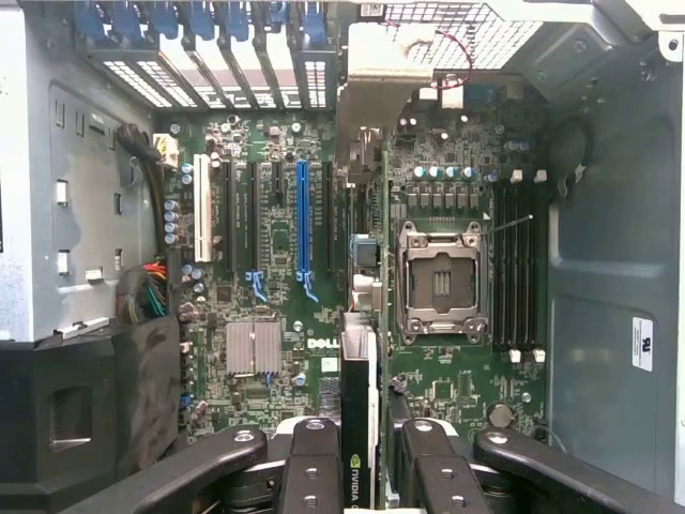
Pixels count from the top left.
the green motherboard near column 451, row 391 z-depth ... 14.1 inches.
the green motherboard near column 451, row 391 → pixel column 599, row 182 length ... 7.8 inches.
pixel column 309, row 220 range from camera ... 13.7 inches.
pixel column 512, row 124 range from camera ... 13.9 inches.
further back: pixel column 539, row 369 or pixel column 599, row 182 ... Pixel column 539, row 369.
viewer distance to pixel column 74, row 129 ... 9.4 inches.
